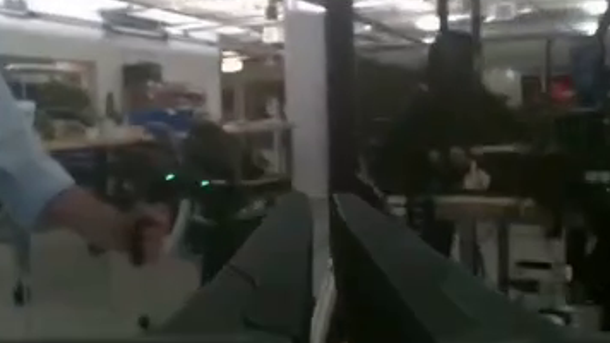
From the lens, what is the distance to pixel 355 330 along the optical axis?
0.094 metres

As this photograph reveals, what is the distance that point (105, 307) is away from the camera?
3236mm

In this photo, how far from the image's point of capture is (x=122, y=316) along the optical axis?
3.124m

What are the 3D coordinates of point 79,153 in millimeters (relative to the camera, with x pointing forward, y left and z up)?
(3742, 1566, 125)

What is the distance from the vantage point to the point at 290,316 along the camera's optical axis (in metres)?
0.064

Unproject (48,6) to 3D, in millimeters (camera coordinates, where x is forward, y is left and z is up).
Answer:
(4245, 2068, 1332)

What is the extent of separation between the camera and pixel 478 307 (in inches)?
2.59

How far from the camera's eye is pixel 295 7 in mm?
4991

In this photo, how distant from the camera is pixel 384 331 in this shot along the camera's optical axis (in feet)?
0.252

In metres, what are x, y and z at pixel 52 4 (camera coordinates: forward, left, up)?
(4.261, 2.047, 1.350)

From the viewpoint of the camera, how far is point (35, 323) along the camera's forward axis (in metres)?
3.035

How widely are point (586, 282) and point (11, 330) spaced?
3039 millimetres

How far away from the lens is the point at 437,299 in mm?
68
